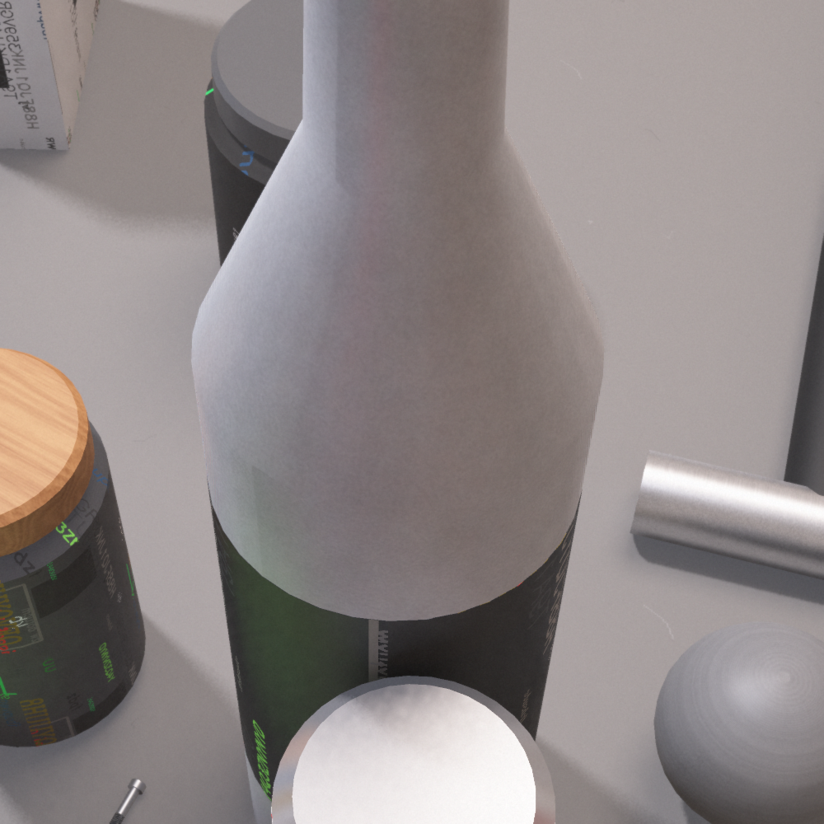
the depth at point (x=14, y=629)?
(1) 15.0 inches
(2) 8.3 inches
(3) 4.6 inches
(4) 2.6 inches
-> 1
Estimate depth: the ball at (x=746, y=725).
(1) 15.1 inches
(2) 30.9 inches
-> 1
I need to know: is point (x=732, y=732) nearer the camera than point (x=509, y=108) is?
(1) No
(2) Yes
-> 2
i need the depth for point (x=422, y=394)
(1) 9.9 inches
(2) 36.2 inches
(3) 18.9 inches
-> 1
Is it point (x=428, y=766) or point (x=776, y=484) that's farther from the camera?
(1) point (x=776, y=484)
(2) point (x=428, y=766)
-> 1
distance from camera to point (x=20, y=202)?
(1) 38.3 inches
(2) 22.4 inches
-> 2
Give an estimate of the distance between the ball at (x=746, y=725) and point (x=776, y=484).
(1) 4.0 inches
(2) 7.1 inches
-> 1
